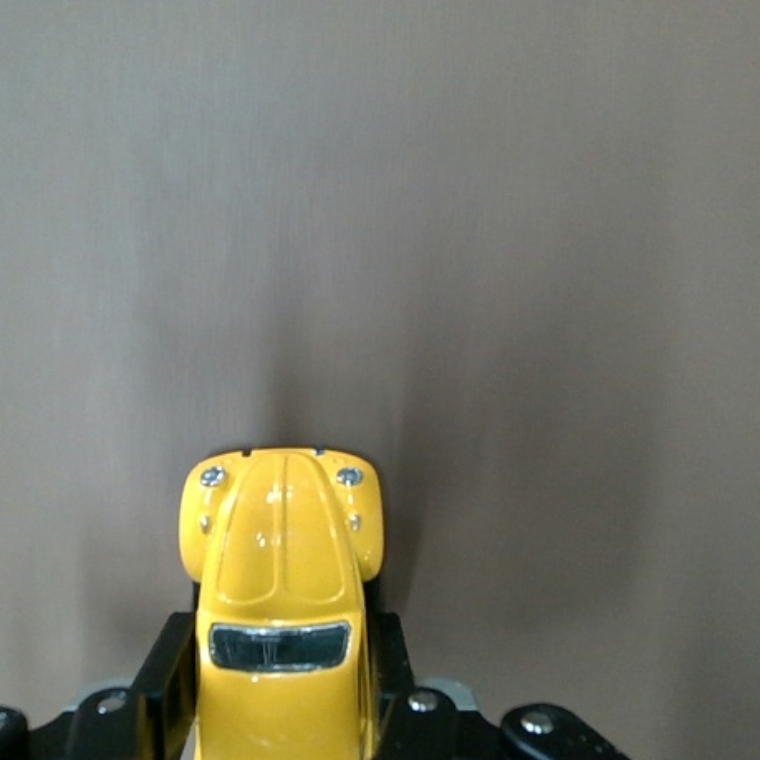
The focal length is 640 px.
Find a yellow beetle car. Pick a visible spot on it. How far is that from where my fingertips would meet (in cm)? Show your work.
Where the fingertips would meet: at (282, 647), depth: about 16.4 cm
Yellow beetle car: at (278, 525), depth: about 13.8 cm
Ahead = object depth - fingertip depth = 13.8 - 16.4 = -2.6 cm
Right of the fingertips: about 0.1 cm
Down from the fingertips: about -3.6 cm
Total distance = sqrt(ahead^2 + right^2 + down^2) = sqrt((-2.6)^2 + 0.1^2 + (-3.6)^2) = 4.4 cm
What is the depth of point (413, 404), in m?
0.16
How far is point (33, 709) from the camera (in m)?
0.17
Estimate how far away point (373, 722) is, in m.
0.13
